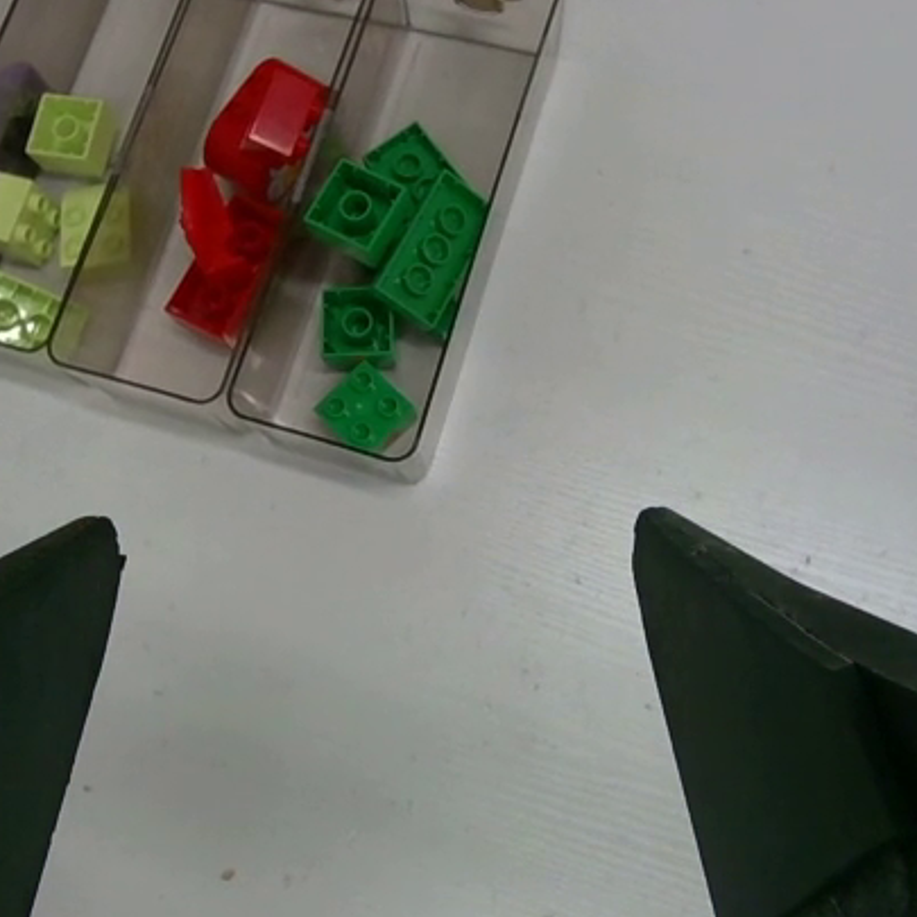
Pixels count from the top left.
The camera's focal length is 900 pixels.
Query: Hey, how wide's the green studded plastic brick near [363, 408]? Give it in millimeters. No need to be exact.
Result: 32 millimetres.
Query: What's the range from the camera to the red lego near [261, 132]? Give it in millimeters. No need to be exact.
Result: 373 millimetres.
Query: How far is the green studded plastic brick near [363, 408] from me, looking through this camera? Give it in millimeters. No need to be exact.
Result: 380 millimetres.
